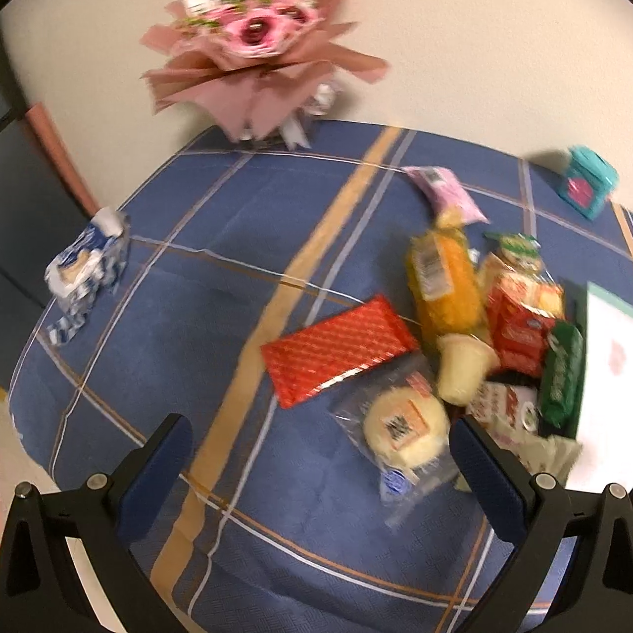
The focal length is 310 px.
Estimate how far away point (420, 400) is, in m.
0.185
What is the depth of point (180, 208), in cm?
40.1
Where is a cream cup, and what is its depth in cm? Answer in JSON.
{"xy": [461, 370], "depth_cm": 18.0}
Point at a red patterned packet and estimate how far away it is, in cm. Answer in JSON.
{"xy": [337, 356], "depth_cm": 24.0}
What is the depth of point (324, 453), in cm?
21.6
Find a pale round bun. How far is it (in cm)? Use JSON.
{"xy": [407, 428], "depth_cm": 17.4}
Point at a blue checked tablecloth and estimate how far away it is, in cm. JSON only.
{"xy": [202, 296], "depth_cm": 30.5}
